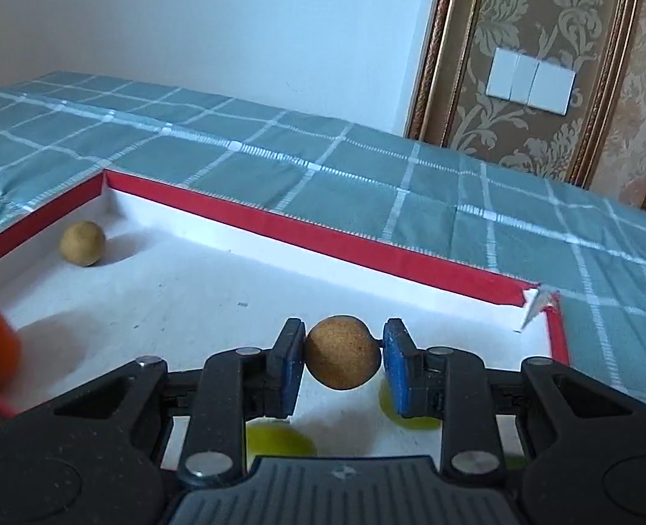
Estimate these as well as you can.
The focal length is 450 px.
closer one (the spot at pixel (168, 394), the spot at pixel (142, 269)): the spot at pixel (168, 394)
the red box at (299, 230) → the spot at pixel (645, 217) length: 50.9 cm
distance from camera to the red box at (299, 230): 28.6 cm
